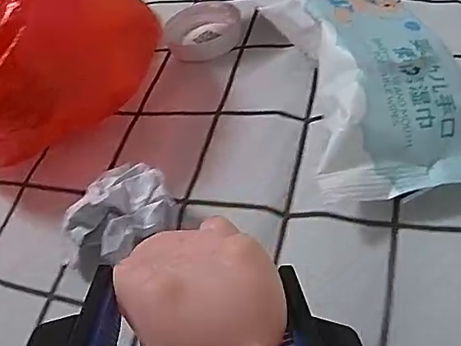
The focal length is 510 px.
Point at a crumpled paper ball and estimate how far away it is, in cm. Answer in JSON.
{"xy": [122, 216], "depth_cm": 16.5}
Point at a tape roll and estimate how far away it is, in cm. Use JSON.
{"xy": [204, 30], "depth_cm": 26.0}
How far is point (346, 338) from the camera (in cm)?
8.7
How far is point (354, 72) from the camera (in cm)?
16.3
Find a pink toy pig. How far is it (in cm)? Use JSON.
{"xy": [200, 315], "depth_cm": 9.0}
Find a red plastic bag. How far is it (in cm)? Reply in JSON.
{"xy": [44, 51], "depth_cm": 17.4}
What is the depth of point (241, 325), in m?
0.088
